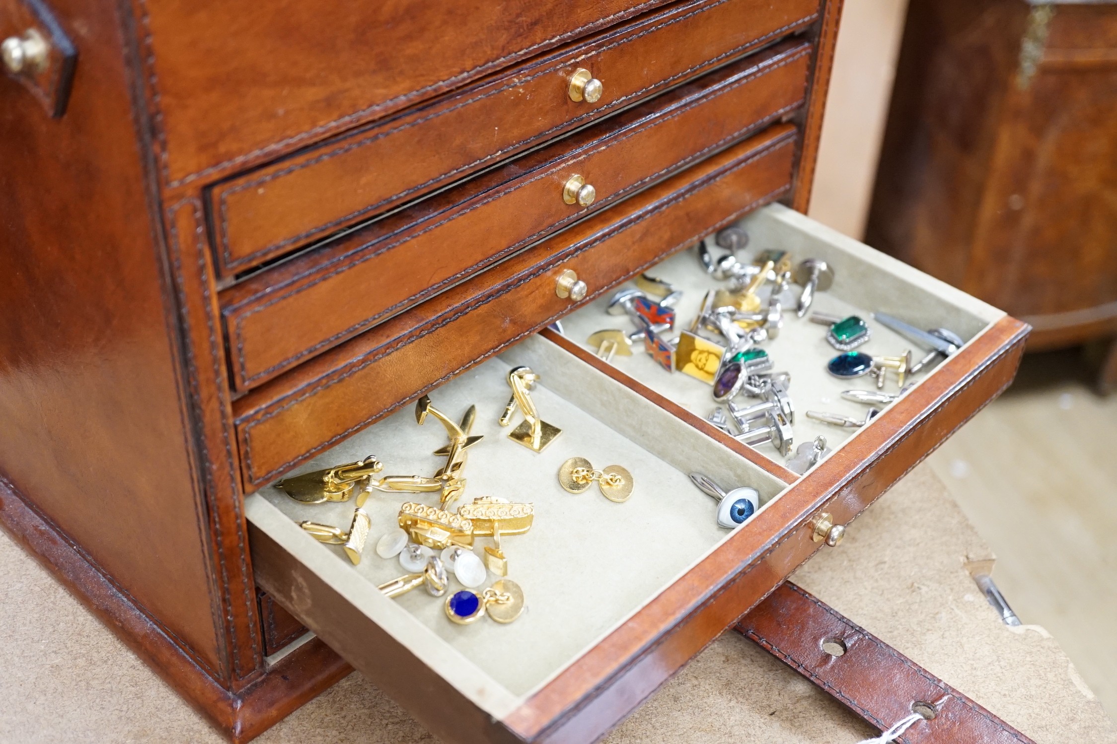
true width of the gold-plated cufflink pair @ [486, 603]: 1 centimeter
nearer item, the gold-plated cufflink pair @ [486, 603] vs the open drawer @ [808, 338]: the gold-plated cufflink pair
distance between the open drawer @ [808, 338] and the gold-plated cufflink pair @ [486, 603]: 21 centimeters
